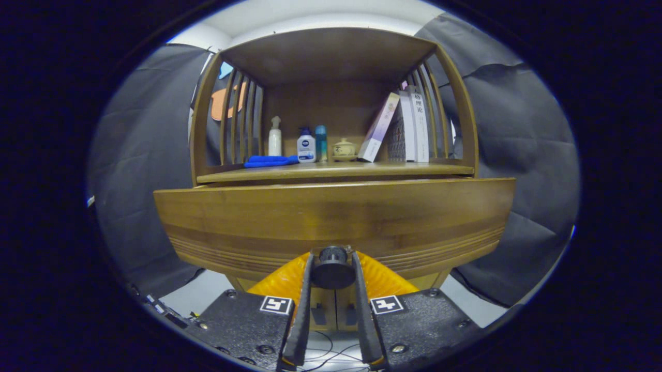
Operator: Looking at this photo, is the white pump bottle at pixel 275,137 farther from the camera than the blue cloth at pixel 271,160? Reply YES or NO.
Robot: YES
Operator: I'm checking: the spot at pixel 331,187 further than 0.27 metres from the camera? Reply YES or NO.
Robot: NO
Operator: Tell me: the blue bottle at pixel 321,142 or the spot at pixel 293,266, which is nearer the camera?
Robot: Of the blue bottle at pixel 321,142 and the spot at pixel 293,266, the shallower in depth is the spot at pixel 293,266.
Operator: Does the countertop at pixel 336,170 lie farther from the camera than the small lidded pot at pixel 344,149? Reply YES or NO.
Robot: NO
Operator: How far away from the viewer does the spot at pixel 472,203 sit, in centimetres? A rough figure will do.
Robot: From the lens, the spot at pixel 472,203 is about 14 centimetres away.
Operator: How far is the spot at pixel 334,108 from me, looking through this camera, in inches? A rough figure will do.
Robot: Along the camera's viewing axis, the spot at pixel 334,108 is 21 inches out.
